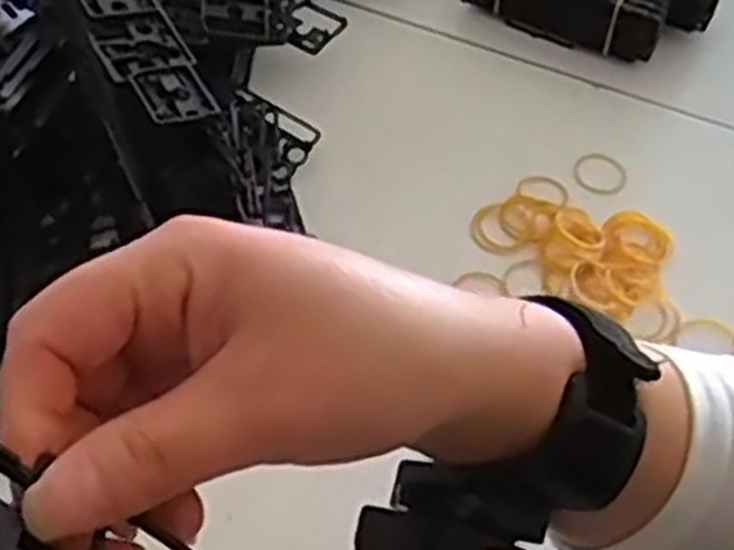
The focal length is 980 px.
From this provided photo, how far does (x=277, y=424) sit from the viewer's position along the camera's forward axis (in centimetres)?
21.9

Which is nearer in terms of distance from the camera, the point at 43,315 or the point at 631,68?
the point at 43,315

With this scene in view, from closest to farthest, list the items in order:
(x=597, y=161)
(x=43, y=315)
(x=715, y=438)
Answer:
(x=43, y=315), (x=715, y=438), (x=597, y=161)

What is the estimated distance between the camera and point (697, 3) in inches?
23.70

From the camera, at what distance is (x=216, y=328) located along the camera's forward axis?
22.3cm

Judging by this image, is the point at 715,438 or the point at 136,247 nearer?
the point at 136,247

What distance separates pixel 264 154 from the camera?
1.730 ft

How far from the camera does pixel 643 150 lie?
620 mm

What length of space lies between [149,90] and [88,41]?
4.0cm

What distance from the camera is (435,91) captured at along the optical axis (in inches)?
24.62

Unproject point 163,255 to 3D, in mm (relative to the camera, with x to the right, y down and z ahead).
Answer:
(-45, -5, 220)

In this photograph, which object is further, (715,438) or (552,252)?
(552,252)

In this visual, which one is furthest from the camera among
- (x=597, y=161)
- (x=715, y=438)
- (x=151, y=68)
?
(x=597, y=161)

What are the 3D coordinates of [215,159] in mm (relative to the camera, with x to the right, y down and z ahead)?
(-74, -57, 485)

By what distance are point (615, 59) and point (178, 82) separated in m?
0.278

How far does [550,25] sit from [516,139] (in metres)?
0.076

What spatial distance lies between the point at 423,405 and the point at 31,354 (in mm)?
88

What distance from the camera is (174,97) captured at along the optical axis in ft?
1.592

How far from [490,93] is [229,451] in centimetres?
44.5

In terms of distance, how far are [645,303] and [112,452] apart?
13.29 inches

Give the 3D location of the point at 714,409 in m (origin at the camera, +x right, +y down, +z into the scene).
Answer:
(0.107, 0.041, 0.300)

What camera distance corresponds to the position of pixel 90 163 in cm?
51.9

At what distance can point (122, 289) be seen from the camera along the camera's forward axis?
8.58 inches
